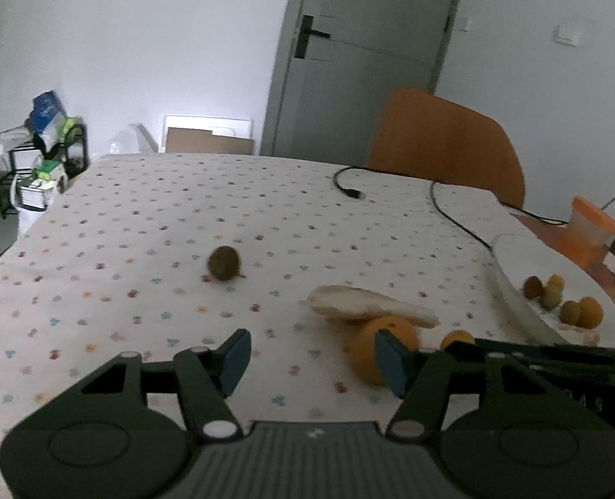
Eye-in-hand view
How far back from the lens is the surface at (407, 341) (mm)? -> 167 mm
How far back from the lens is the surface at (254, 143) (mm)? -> 1539 mm
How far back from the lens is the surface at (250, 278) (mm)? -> 238 mm
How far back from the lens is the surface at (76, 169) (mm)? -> 1342 mm
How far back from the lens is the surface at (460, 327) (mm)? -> 231 mm
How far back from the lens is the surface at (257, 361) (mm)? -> 179 mm
